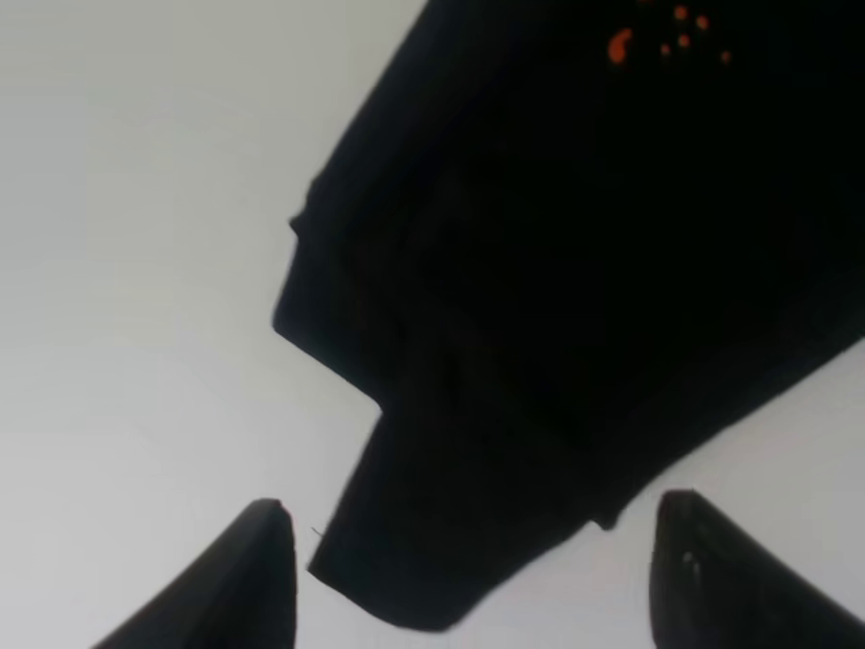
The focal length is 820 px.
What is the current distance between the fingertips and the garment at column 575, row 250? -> 11.5 centimetres
